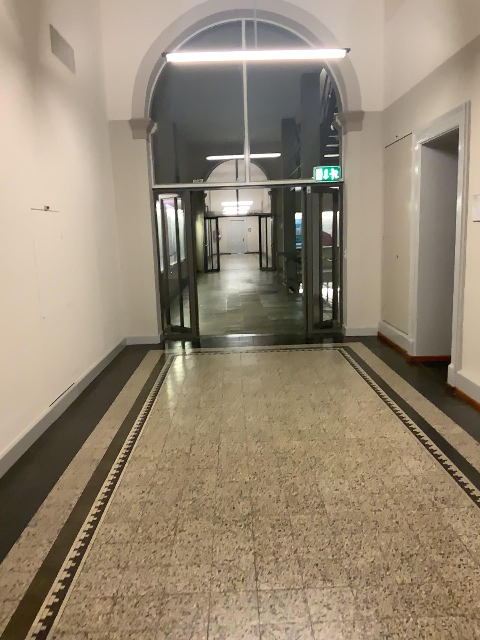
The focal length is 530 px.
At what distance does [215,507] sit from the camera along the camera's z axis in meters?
2.92

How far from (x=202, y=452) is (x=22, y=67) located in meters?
3.19

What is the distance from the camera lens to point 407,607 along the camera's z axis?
2.12m

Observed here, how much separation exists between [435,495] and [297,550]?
958 mm

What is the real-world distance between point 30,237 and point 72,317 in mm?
1140

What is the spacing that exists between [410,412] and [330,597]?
234 centimetres

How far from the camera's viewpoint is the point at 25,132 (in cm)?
402

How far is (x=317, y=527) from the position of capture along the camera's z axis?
2.70 m

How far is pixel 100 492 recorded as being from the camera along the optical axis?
3.13 m

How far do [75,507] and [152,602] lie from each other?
0.96m

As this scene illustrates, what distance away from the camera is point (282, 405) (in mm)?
4574

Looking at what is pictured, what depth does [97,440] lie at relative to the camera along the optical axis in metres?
3.91

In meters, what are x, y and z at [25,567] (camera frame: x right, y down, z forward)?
(-0.99, 1.18, 2.46)

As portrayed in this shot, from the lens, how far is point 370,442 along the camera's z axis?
3.73 metres

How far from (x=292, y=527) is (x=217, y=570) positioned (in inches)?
19.3

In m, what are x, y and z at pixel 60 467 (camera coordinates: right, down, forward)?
(-1.17, 1.01, 3.47)

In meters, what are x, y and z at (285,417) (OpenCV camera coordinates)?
(0.37, 0.84, 4.28)

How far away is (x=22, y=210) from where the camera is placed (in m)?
3.91
